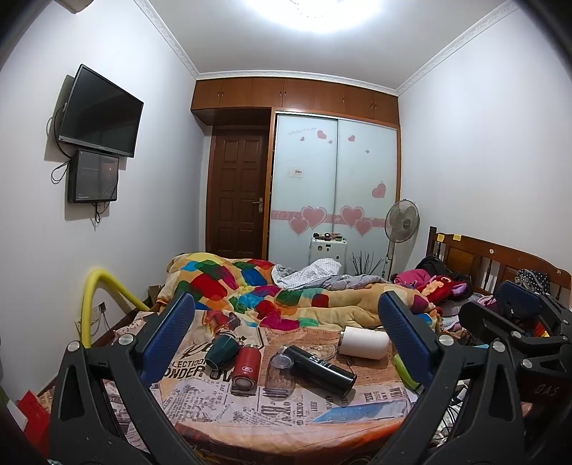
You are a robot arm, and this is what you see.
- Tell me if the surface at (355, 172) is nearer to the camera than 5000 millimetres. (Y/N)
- Y.
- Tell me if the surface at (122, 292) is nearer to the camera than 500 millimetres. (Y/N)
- N.
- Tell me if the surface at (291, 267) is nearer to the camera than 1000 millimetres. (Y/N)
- N.
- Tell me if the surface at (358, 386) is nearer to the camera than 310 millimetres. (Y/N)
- N.
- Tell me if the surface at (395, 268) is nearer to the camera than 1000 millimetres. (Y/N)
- N.
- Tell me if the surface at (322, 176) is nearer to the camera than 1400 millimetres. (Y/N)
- N.
